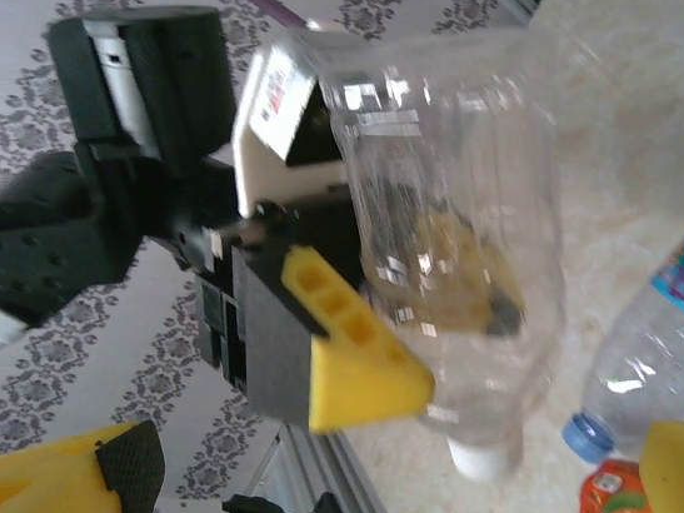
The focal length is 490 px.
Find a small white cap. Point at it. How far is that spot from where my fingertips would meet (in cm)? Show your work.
Where the fingertips would meet: pixel (402, 446), depth ≈ 9.3 cm
Small white cap: pixel (492, 462), depth ≈ 18.3 cm
Ahead = object depth - fingertip depth = 18.3 - 9.3 = 9.0 cm
Right of the fingertips ≈ 3.4 cm
Down from the fingertips ≈ 4.0 cm
Straight-line distance = √(ahead² + right² + down²) = √(9.0² + 3.4² + 4.0²) = 10.4 cm
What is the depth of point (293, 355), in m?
0.149
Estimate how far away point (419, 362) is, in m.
0.152
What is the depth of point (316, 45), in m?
0.154
